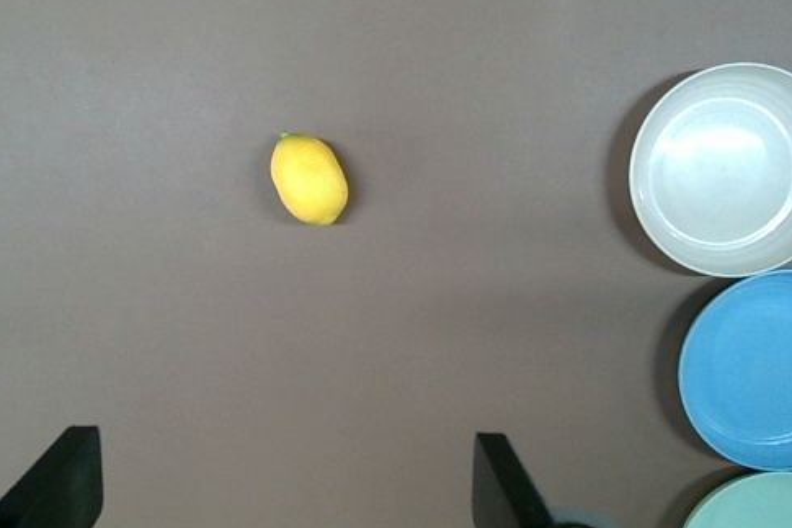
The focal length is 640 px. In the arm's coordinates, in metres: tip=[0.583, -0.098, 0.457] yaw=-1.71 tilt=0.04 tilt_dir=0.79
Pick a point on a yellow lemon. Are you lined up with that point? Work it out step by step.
Yellow lemon: pixel (309, 180)
Spot straight below the gripper: (333, 257)
Offset right in the image ≈ -0.018 m
Offset up in the image ≈ 0.075 m
Image right, in the arm's axes = (cos(yaw), sin(yaw)) = (cos(-1.71), sin(-1.71)) = (-0.139, -0.990)
Image up, in the arm's axes = (-sin(yaw), cos(yaw)) = (0.990, -0.139)
Move = offset right × image right + offset up × image up = -0.018 × (-0.139, -0.990) + 0.075 × (0.990, -0.139) = (0.077, 0.007) m
New position = tip + move = (0.583, -0.098) + (0.077, 0.007) = (0.660, -0.091) m
Distance to move = √(0.077² + 0.007²) = 0.077 m
Lined up (within 0.02 m)? 0.077 ≥ 0.02, so no
